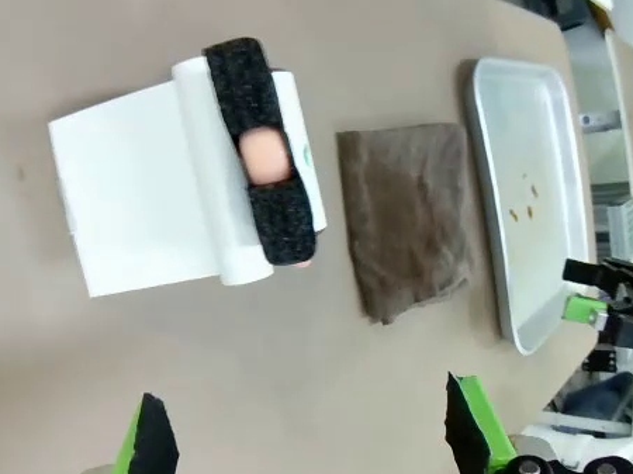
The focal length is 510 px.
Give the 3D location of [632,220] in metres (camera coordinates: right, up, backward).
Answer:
(1.249, 0.085, -1.749)

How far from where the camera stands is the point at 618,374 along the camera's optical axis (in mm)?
2248

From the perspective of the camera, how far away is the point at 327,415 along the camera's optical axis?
389 millimetres

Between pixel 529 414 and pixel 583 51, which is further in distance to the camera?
pixel 583 51

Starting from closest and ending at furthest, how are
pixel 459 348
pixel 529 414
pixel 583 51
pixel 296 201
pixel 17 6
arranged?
pixel 296 201
pixel 17 6
pixel 459 348
pixel 529 414
pixel 583 51

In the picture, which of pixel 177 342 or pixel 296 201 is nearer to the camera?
pixel 296 201

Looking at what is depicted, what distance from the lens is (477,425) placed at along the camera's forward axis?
0.362 ft

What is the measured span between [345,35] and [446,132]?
5.57 inches

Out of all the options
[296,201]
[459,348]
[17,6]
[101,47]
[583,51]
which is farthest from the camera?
[583,51]

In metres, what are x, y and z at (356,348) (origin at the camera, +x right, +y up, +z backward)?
(0.033, -0.092, -0.413)

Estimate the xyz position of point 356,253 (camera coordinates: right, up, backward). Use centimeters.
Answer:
(3.3, -1.4, -41.1)

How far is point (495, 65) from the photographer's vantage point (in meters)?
0.567

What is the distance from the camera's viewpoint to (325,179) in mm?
398

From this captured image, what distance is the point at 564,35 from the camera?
315.2 centimetres

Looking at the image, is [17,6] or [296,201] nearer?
[296,201]

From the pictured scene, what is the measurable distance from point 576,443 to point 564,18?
10.095ft

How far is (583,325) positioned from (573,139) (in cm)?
33.0

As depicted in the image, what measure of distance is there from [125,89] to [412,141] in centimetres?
26.2

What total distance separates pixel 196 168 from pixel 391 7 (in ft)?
1.090

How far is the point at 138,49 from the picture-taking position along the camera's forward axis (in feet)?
0.964

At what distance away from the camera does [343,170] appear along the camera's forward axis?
0.407 meters

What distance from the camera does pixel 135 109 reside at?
24.5cm

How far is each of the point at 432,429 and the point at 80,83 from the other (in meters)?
0.443
